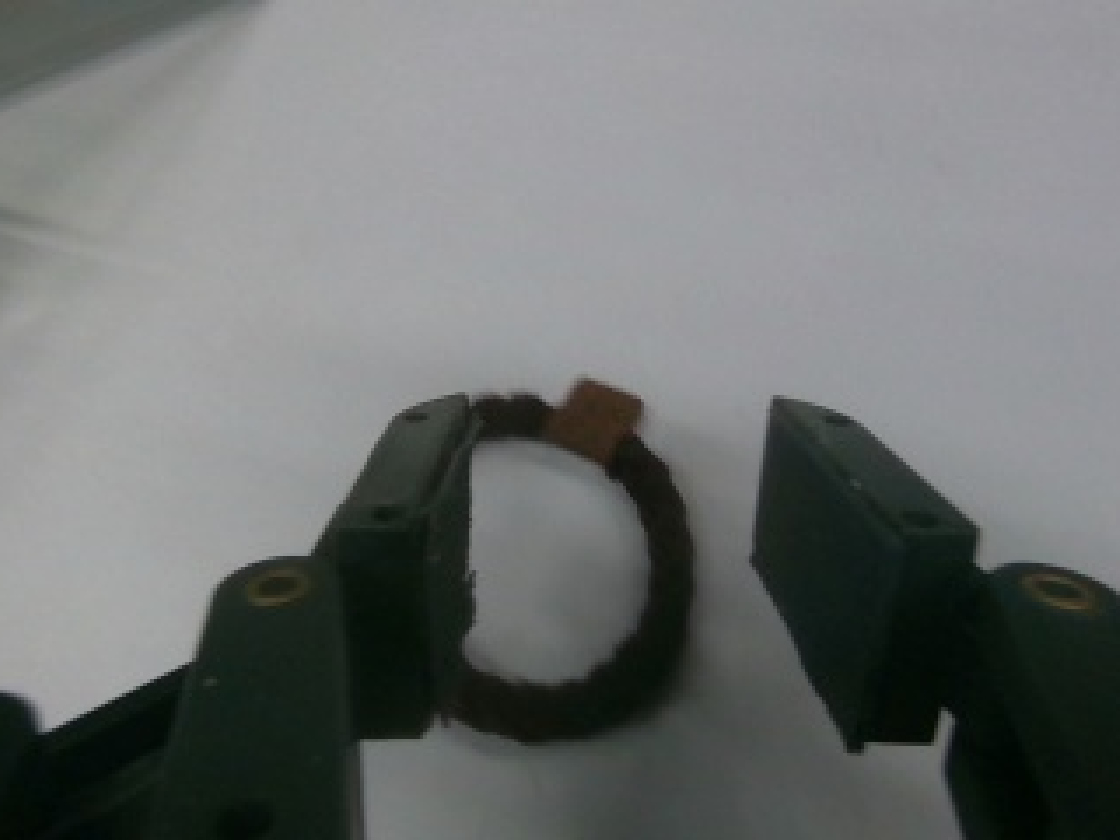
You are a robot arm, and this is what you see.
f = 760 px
Q: the small brown tag, width
A: 14 mm
